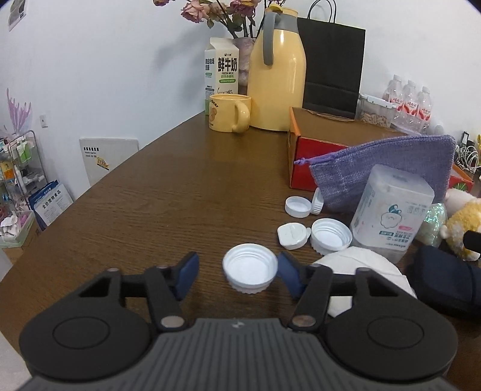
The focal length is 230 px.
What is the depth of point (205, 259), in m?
0.19
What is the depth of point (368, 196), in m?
0.17
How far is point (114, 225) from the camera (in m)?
0.22
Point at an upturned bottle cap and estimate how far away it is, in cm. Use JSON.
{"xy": [249, 271], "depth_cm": 15.8}
